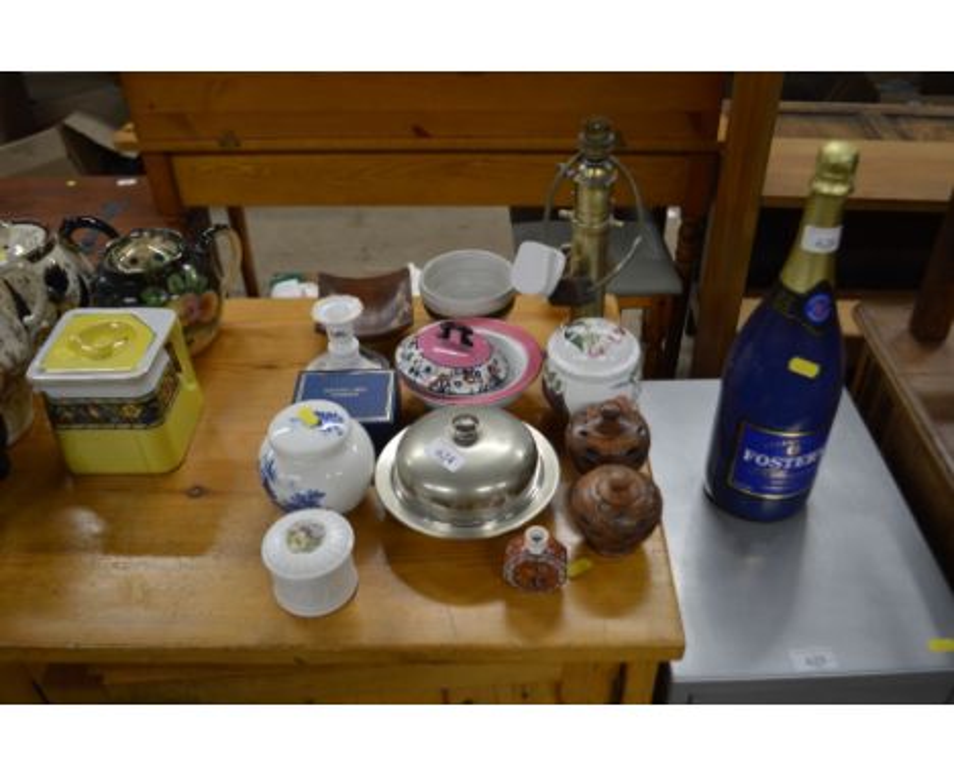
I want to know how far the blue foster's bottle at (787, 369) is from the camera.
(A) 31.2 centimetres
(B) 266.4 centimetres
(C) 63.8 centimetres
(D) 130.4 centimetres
D
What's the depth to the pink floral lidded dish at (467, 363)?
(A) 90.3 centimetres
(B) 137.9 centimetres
B
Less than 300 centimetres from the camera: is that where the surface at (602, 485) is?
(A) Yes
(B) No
A
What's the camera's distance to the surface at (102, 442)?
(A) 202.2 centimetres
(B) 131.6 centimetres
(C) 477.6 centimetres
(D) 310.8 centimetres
B
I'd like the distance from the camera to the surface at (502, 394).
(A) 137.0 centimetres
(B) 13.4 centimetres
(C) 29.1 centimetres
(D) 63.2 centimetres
A
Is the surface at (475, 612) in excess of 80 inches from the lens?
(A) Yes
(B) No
B
